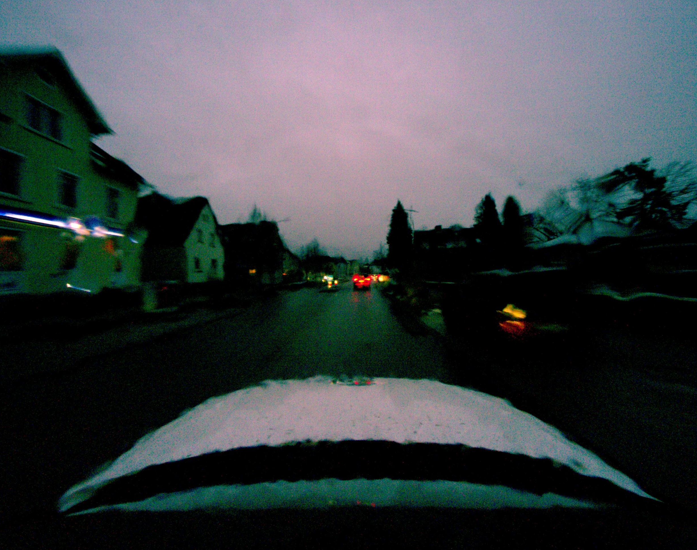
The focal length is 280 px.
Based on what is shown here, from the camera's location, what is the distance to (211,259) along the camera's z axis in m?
30.1

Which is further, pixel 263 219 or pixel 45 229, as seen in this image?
pixel 263 219

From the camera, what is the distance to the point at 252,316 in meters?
11.4

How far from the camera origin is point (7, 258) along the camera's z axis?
1257 centimetres

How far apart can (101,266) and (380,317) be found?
57.9 feet

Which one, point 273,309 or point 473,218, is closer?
point 273,309

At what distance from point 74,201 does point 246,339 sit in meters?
16.3

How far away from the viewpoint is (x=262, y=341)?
6622 mm

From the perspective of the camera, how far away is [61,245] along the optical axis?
47.3 feet

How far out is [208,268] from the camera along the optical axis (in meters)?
29.0

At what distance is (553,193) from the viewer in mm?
9071

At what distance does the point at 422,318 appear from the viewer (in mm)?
8847

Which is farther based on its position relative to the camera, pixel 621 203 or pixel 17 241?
pixel 621 203

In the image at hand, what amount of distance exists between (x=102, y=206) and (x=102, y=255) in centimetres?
305

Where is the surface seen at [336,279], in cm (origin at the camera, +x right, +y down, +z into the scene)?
(-139, 50, 3269)

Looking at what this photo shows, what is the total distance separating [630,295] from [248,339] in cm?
913

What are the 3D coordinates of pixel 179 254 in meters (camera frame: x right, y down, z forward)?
(-15.17, -1.81, 24.69)

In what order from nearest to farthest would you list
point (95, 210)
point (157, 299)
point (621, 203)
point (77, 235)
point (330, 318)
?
point (330, 318)
point (157, 299)
point (77, 235)
point (95, 210)
point (621, 203)

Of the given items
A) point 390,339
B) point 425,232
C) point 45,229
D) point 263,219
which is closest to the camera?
point 390,339

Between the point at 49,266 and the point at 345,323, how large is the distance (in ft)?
51.8

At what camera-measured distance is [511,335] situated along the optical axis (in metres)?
4.45

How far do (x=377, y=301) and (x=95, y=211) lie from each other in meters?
17.5

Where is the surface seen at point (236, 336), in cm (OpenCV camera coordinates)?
(-301, 164, 744)
